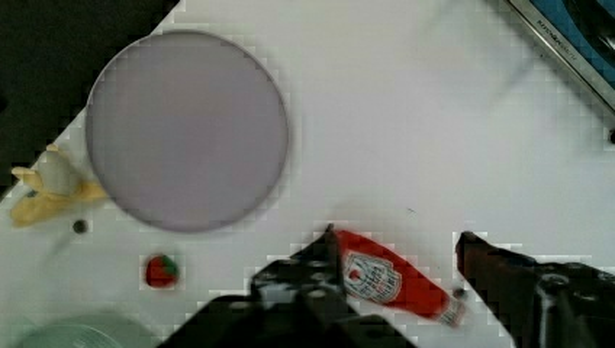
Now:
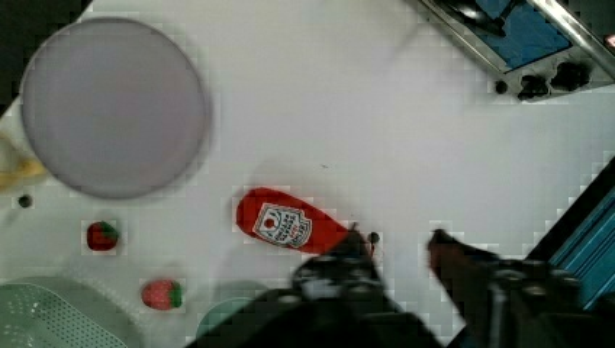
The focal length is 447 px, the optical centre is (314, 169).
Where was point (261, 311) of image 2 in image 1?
on the gripper
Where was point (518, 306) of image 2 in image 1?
on the gripper
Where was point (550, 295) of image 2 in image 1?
on the gripper
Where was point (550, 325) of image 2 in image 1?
on the gripper
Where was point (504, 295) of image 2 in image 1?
on the gripper
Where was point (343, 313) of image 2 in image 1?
on the gripper
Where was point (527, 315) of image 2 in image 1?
on the gripper
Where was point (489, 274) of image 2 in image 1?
on the gripper
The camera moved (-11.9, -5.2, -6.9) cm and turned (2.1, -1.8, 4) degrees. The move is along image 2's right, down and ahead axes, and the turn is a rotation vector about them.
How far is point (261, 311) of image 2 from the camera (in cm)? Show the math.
Same point in image 1: it moves with the camera, so can't triangulate
Estimated depth ≈ 10.2 cm
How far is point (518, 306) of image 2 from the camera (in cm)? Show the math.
Same point in image 1: it moves with the camera, so can't triangulate
Estimated depth ≈ 11.8 cm
